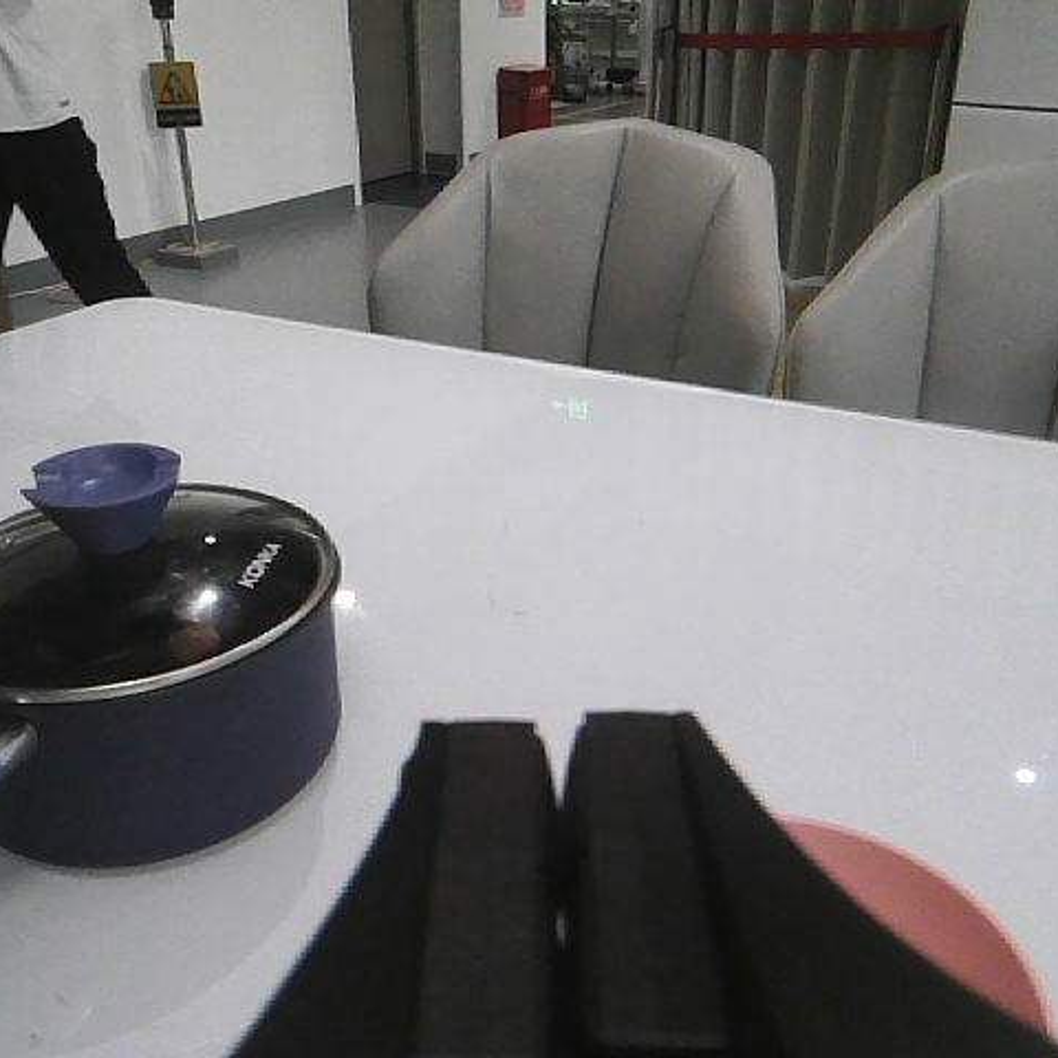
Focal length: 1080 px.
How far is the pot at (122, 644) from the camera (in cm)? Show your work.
Physical size ~ 16.6 cm
Edge pixels: (63, 863), (141, 447)
Size in the image = sqrt((141 - 63)**2 + (863 - 447)**2) = 423 px
Depth = focal length * physical size / size in the image = 1080 * 16.6 / 423 = 42.4 cm
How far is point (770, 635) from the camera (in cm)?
57.8
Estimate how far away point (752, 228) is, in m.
1.133
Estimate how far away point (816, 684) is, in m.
0.539
